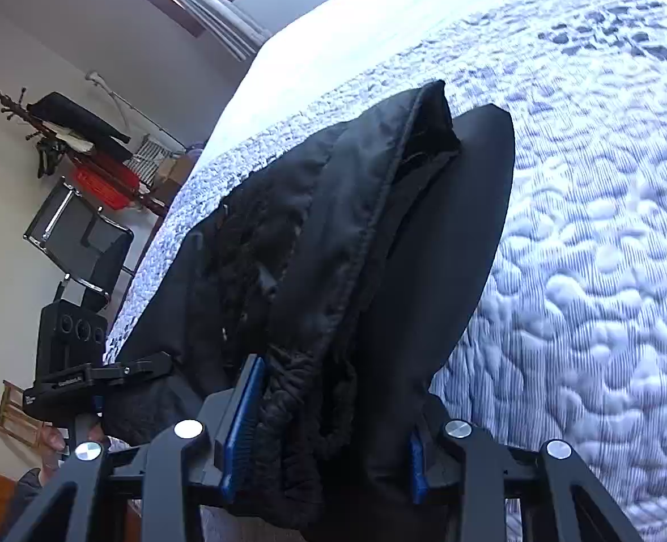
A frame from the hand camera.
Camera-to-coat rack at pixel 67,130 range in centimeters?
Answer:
about 152.9 centimetres
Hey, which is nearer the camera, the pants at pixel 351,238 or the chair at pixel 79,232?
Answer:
the pants
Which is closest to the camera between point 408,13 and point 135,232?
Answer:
point 408,13
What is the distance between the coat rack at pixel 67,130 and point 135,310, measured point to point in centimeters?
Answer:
about 174.3 centimetres
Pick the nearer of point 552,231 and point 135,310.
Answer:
point 552,231
